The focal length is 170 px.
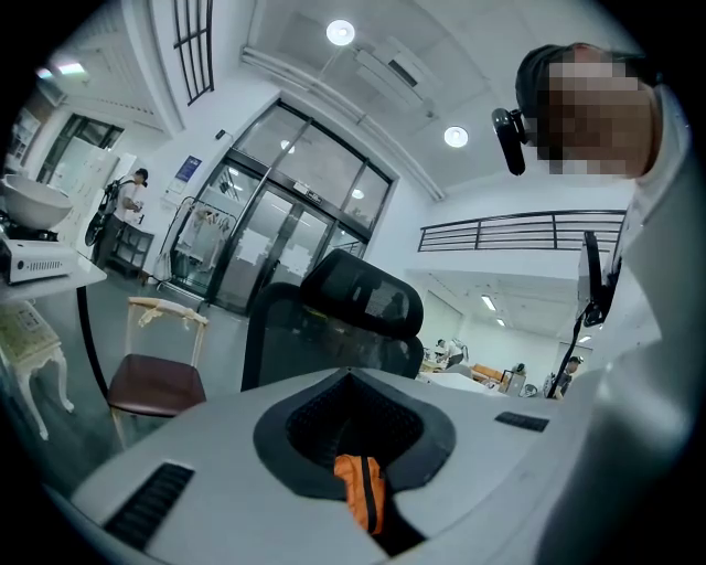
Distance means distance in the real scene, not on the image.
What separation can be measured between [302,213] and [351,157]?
6.903 feet

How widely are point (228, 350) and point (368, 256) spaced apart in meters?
3.375

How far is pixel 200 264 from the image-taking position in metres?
2.170

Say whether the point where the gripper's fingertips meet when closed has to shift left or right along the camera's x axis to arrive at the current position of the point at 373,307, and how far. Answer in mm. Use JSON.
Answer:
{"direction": "right", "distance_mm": 49}

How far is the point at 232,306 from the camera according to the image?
8.850 feet

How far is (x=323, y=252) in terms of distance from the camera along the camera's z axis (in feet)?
11.378

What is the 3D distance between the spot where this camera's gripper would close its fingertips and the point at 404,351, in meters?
0.444

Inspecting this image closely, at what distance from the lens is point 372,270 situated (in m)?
0.474

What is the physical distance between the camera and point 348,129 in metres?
3.064

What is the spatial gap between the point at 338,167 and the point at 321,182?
2.159ft

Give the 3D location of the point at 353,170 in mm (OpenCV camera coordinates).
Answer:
(30, -2815, 3733)

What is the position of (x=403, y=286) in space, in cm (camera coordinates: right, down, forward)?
(15.3, 1.2, 48.9)

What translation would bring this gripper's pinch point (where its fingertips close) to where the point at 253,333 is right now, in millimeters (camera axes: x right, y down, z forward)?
(-241, 68, 241)

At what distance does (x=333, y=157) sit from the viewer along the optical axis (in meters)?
3.447

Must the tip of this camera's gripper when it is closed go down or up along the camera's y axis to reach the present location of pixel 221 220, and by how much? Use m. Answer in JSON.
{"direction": "up", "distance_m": 1.052}

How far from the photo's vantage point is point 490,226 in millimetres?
2839

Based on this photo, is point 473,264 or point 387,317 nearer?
point 387,317

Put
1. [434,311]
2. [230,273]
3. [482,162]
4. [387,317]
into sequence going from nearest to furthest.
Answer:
[387,317], [230,273], [482,162], [434,311]

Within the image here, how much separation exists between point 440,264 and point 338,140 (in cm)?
390.8

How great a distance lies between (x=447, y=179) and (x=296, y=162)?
4136mm

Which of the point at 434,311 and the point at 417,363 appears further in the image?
the point at 434,311

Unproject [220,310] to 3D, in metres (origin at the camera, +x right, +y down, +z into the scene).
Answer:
(-2.341, 0.499, 2.488)

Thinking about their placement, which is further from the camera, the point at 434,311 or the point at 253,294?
the point at 434,311

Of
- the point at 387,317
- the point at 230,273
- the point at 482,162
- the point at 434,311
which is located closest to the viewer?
the point at 387,317

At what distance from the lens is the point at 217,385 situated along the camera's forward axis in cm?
206.9

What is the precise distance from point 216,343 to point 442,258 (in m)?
4.865

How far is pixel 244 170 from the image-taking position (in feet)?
8.268
